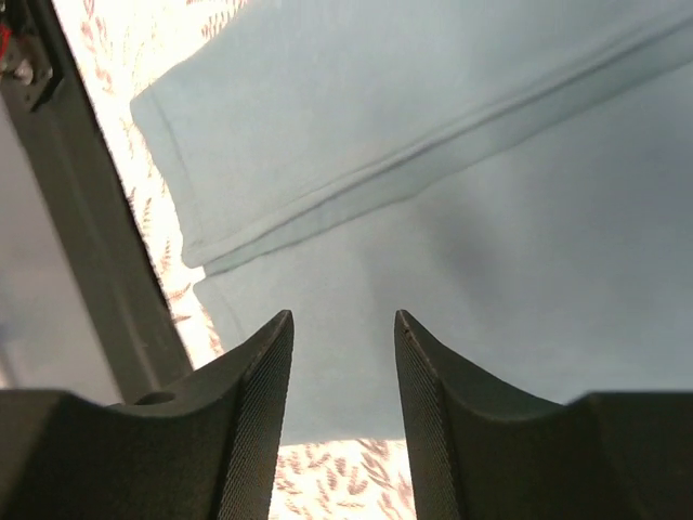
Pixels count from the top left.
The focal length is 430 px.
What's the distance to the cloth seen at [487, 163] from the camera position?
182 millimeters
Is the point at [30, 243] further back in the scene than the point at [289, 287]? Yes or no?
Yes
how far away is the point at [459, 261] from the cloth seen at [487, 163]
47 millimeters
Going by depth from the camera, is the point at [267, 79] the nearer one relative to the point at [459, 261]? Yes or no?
No
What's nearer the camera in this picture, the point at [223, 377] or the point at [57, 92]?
The point at [223, 377]
